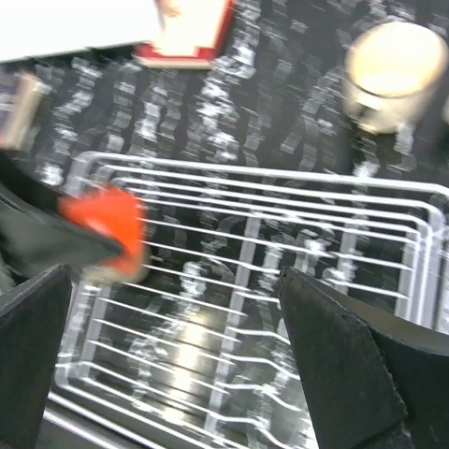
In 3D, how far are the fingertips from the cream mug? 390 mm
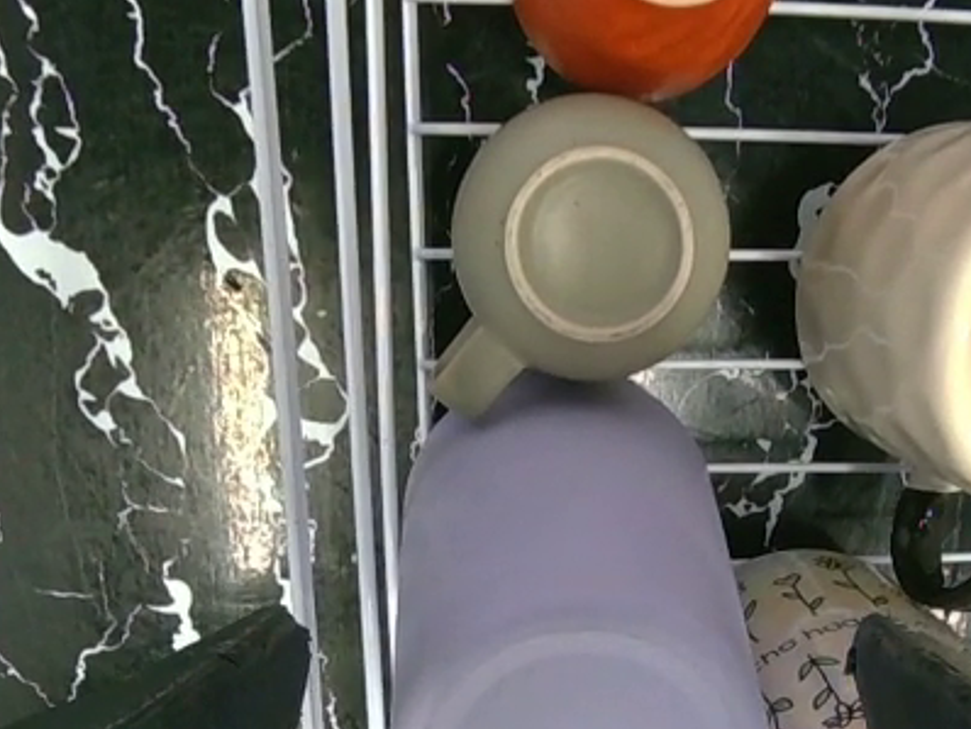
In 3D, how far are the fingertips from the lavender tumbler? 14 mm
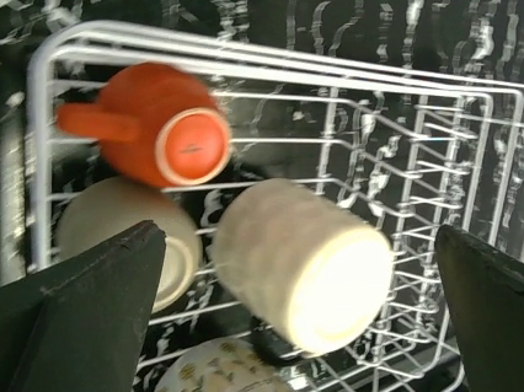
In 3D, how far are the fingertips from the cream mug @ [308, 267]? 111 mm
